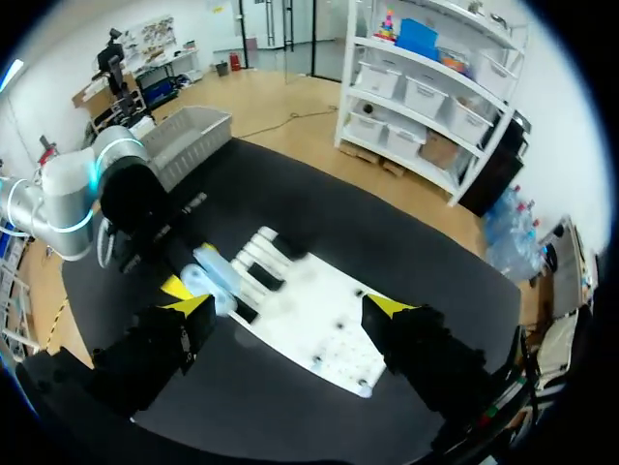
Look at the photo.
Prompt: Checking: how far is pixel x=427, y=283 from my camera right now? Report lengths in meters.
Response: Approx. 0.308 meters

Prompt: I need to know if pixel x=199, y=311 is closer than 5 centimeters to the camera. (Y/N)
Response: N

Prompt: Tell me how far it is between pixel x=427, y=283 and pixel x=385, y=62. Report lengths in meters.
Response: Approx. 1.638 meters

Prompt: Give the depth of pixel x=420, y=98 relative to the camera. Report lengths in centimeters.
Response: Approx. 95.9 centimeters

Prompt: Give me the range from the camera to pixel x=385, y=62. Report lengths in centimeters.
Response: Approx. 109.1 centimeters

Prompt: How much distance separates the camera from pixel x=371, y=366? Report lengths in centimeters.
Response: Approx. 23.6 centimeters

